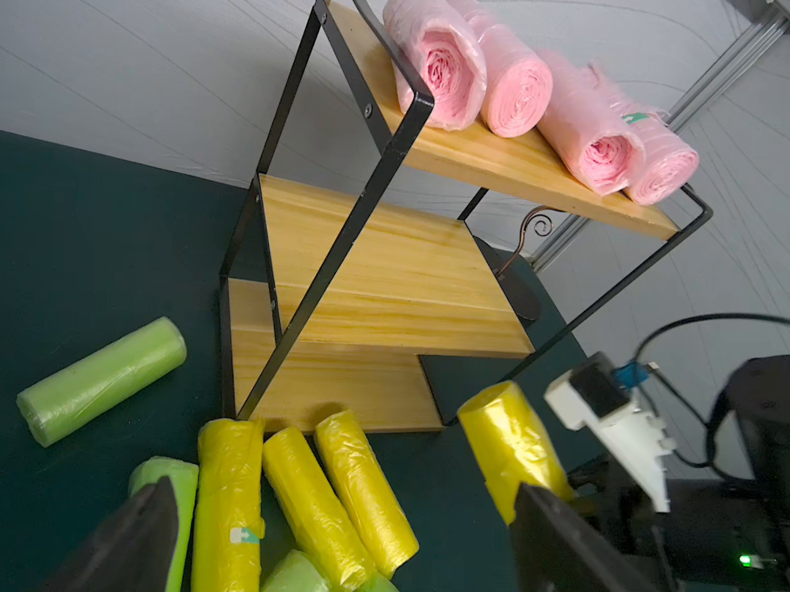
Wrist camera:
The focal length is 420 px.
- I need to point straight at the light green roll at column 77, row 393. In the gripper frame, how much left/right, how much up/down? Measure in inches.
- 9.1 in left and 6.2 in down
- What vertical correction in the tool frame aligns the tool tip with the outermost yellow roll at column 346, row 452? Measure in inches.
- 9.8 in down
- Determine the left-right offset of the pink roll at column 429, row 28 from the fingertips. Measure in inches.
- 1.7 in right
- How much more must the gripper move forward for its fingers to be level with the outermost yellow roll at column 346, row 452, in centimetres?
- 23.4 cm
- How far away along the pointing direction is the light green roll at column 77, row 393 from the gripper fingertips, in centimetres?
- 21.4 cm
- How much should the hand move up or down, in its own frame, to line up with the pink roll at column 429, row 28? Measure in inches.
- 3.8 in up
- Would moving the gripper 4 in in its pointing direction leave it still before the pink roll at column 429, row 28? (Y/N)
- Y
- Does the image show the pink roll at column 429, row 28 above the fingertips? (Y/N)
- Y
